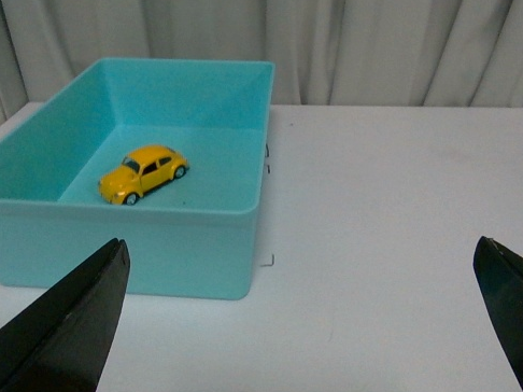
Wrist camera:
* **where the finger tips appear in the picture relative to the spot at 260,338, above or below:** Above
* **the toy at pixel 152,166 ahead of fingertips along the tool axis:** 33 centimetres
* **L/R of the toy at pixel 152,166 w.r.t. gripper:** Left
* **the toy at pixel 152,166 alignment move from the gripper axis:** 12 centimetres left and 18 centimetres down
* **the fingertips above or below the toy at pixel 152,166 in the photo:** Below
